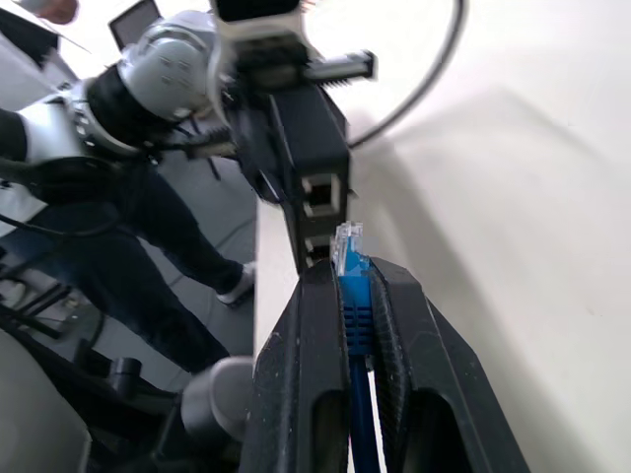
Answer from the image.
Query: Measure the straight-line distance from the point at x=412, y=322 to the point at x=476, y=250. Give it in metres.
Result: 0.148 meters
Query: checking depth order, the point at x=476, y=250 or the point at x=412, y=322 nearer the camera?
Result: the point at x=412, y=322
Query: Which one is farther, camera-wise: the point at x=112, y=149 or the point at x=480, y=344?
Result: the point at x=112, y=149
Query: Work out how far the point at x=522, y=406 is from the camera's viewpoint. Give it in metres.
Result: 0.150 meters
